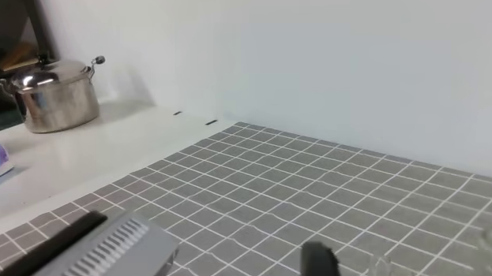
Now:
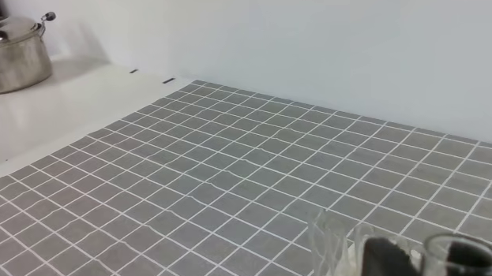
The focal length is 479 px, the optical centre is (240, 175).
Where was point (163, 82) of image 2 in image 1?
[206, 124]
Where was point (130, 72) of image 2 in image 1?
[174, 114]
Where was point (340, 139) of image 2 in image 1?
[391, 184]
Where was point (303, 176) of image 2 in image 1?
[352, 221]
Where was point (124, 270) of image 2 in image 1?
out of view
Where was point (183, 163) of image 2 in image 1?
[225, 204]
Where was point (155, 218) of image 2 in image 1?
[195, 261]
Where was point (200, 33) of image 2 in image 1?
[245, 76]
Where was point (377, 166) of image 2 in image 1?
[434, 214]
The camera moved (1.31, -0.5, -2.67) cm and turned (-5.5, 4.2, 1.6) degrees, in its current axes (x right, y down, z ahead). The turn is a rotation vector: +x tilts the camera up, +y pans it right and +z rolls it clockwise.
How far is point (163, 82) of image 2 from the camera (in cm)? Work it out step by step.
Same point in image 1: (206, 124)
Lens distortion: small
With the camera's turn undone = (206, 124) rotated by (5.5, -4.2, -1.6) degrees = (168, 78)
Parallax in x = 168 - 163 = 5 px, too small to triangulate
Estimated depth ≈ 109.0 cm
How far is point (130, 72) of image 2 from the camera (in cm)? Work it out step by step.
Same point in image 1: (174, 114)
Lens distortion: small
With the camera's turn undone = (174, 114) rotated by (5.5, -4.2, -1.6) degrees = (134, 68)
Parallax in x = 134 - 130 = 4 px, too small to triangulate
Estimated depth ≈ 118.4 cm
